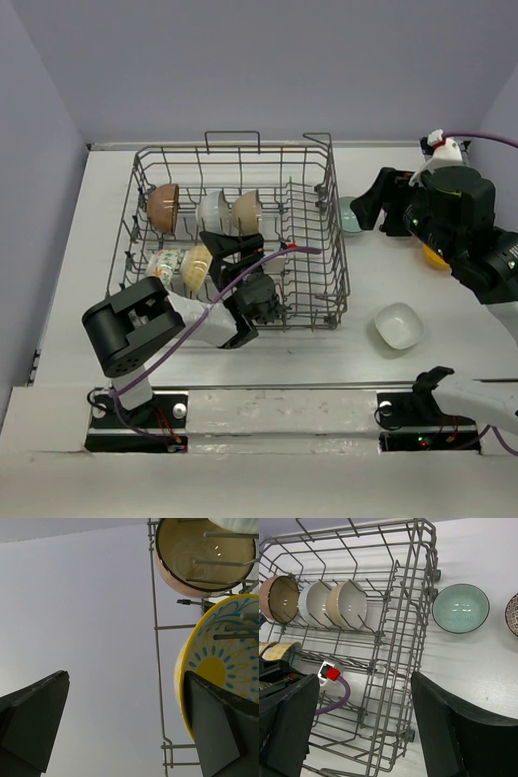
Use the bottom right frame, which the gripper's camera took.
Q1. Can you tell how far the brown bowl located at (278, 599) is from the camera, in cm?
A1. Approx. 58.2 centimeters.

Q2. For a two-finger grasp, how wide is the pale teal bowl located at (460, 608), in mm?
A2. Approx. 112 millimeters.

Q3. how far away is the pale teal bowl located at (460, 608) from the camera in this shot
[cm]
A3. Approx. 47.4 centimeters.

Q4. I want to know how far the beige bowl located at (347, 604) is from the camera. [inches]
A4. Approx. 20.0 inches.

